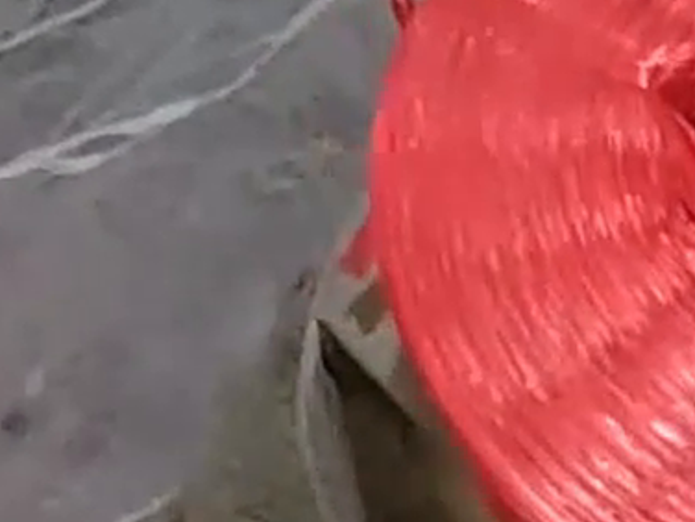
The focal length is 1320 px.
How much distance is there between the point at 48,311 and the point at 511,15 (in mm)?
1111

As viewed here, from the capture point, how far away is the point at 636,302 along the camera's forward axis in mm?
358

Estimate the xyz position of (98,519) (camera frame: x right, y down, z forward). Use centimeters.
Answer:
(-23.5, 25.1, 136.9)

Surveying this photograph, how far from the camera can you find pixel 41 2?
1695mm

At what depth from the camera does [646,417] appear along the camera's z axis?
34.5 centimetres

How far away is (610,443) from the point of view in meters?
0.343

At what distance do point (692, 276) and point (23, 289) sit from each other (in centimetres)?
119.3

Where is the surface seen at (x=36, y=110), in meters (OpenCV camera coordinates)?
(-0.361, -0.181, 1.674)

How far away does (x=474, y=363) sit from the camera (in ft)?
1.170

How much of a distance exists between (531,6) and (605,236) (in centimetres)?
8.7

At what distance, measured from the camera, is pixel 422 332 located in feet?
1.183

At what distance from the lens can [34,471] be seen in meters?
1.392

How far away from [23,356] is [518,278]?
1.141m

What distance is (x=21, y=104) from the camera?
1668 mm

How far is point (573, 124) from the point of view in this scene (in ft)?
1.270

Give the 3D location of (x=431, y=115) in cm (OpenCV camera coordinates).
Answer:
(2.6, -4.3, 39.7)
